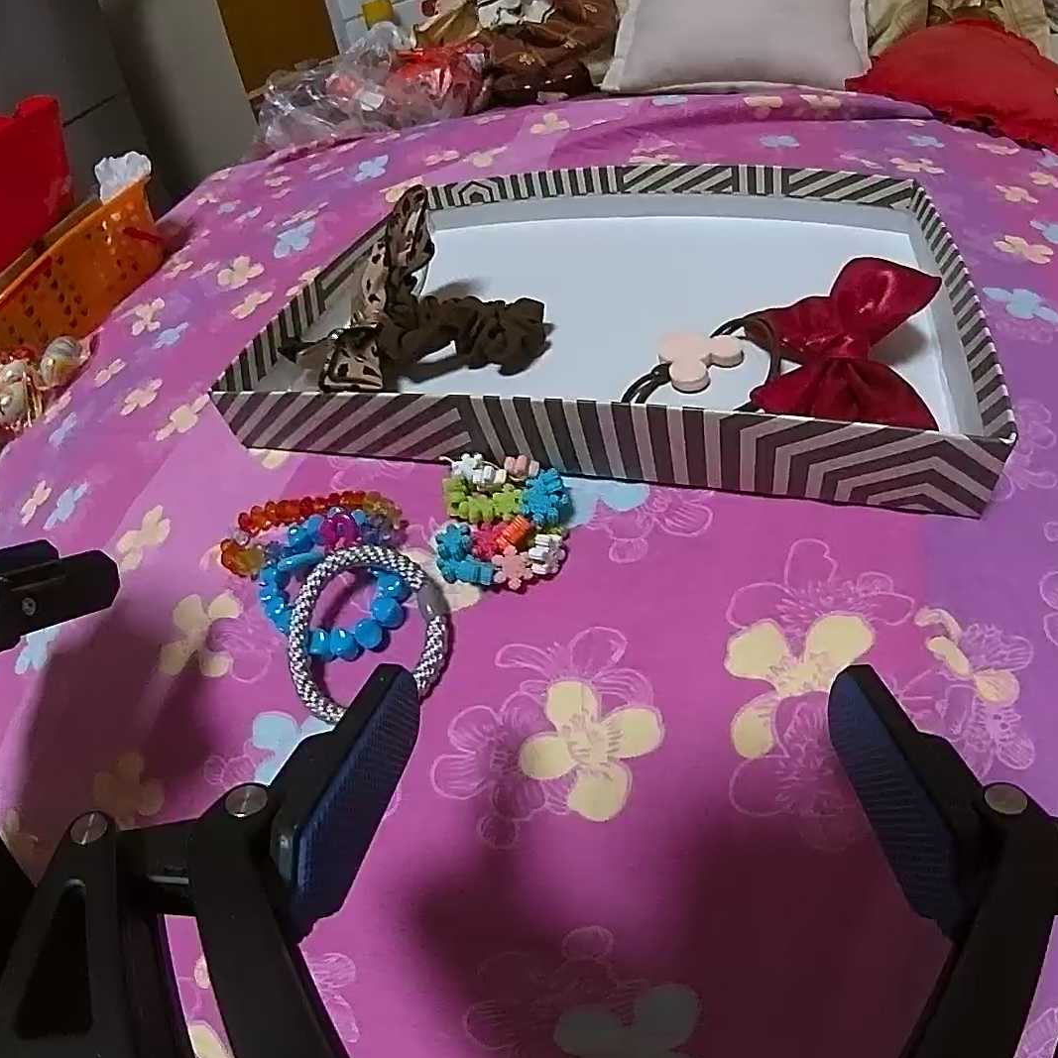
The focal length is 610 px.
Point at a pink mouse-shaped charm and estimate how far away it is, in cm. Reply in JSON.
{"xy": [688, 352], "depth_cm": 24.6}
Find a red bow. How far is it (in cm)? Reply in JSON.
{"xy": [876, 293], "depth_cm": 22.2}
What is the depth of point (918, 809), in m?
0.073
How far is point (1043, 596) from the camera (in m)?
0.160
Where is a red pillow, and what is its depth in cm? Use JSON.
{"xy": [981, 74], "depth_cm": 48.7}
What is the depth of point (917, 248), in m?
0.288
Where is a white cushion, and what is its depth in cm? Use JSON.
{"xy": [716, 16], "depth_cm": 69.6}
